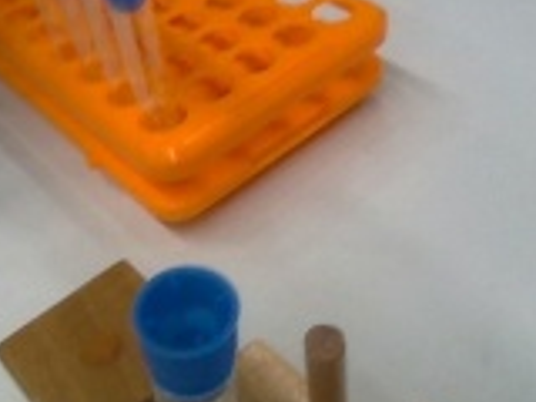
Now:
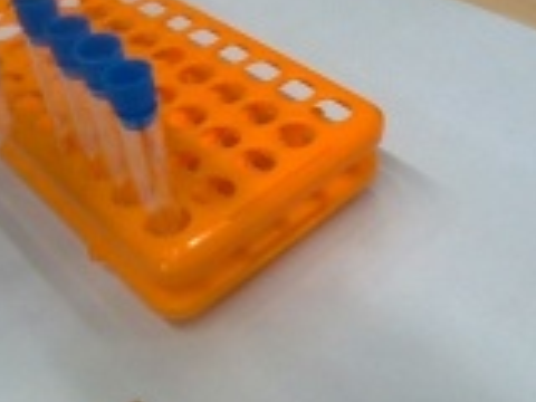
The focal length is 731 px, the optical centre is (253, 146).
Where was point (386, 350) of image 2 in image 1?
[391, 248]
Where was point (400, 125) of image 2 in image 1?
[404, 35]
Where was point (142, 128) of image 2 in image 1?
[133, 10]
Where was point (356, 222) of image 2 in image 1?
[360, 130]
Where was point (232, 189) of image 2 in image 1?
[228, 89]
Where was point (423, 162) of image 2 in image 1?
[430, 71]
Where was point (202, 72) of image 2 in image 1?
out of view
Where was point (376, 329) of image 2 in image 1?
[380, 229]
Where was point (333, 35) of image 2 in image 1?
out of view
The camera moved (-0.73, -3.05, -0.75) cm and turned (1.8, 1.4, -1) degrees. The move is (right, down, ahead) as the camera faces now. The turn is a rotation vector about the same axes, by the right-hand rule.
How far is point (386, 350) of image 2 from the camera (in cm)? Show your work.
In image 1: (391, 248)
Lens distortion: small
With the camera's turn undone = (391, 248) rotated by (-1.8, -1.4, 1) degrees = (371, 273)
Parallax in y = 273 − 350 = -77 px
Pixels from centre = 273 − 146 = 127 px
Depth = (focal length × move down − pixels from centre × move ahead) / parallax = (731 × (-3.05) − 127 × (-0.75)) / (-77) = (-2229.55 − (-95.25)) / (-77) = -2134.3 / (-77) = 27.7 cm
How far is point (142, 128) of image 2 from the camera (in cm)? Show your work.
In image 1: (133, 10)
Lens distortion: small
With the camera's turn undone = (133, 10) rotated by (-1.8, -1.4, 1) degrees = (117, 31)
Parallax in y = 31 − 128 = -97 px
Pixels from centre = 31 − 146 = -115 px
Depth = (focal length × move down − pixels from centre × move ahead) / parallax = (731 × (-3.05) − (-115) × (-0.75)) / (-97) = (-2229.55 − 86.25) / (-97) = -2315.8 / (-97) = 23.9 cm
